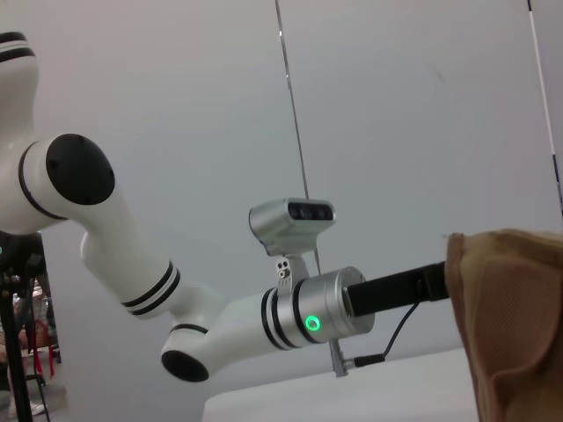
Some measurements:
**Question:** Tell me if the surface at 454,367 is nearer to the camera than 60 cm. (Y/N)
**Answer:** N

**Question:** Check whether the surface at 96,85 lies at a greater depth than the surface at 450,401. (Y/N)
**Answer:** Y

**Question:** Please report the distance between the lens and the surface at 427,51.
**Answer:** 82.7 cm

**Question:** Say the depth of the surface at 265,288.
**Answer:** 80.6 cm

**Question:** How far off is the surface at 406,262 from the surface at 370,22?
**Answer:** 37.3 cm

